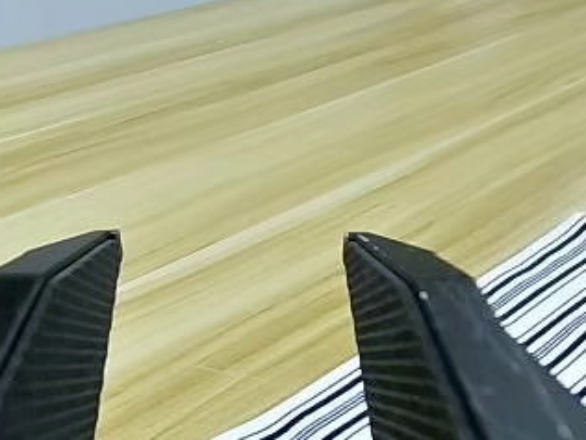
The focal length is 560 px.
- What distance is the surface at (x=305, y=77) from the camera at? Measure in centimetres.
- 64.4 centimetres.
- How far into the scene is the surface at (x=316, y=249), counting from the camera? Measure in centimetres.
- 39.1 centimetres.
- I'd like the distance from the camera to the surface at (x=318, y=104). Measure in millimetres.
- 583 millimetres.
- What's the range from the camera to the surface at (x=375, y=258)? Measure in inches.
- 3.3 inches.
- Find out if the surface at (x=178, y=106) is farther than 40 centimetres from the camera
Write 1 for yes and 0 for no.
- 1
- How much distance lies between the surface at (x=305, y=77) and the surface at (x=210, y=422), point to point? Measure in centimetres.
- 45.5 centimetres.
